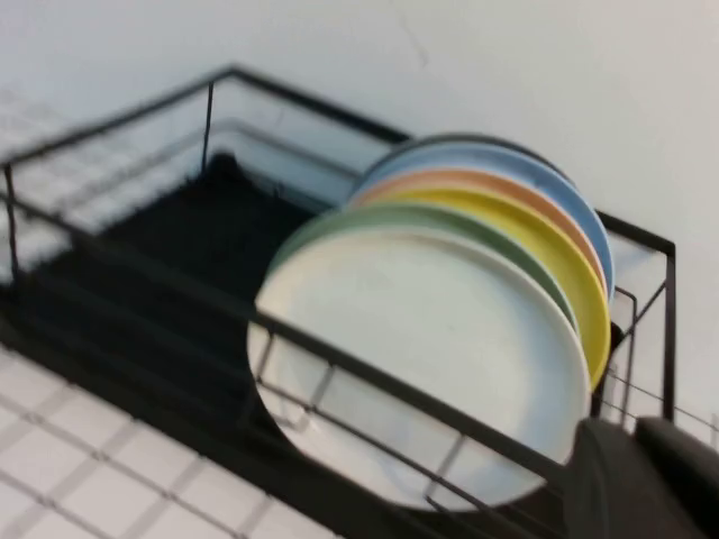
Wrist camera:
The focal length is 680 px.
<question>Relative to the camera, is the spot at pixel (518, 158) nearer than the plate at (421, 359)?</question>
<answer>no</answer>
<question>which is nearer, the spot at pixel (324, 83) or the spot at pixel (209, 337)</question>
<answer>The spot at pixel (209, 337) is closest.</answer>
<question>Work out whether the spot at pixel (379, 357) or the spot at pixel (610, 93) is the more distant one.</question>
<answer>The spot at pixel (610, 93) is more distant.</answer>
